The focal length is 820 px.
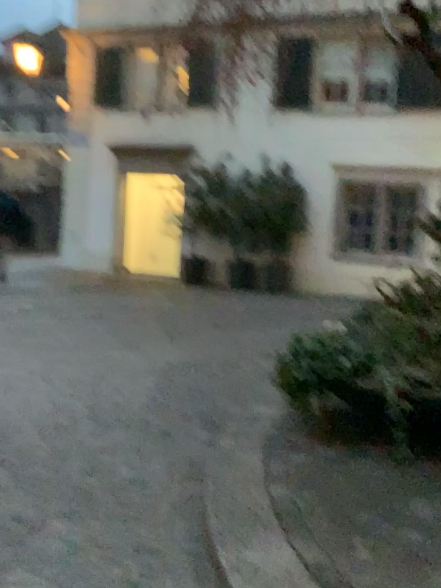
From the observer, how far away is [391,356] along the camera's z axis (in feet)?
15.7

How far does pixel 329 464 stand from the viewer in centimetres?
431

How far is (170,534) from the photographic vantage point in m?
3.54

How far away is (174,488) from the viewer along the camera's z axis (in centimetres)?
409

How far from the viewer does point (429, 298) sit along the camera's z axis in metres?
4.97

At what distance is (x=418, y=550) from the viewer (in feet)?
10.2

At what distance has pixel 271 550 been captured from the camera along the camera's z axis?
309 centimetres

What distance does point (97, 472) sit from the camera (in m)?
4.23

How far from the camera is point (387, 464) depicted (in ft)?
14.4
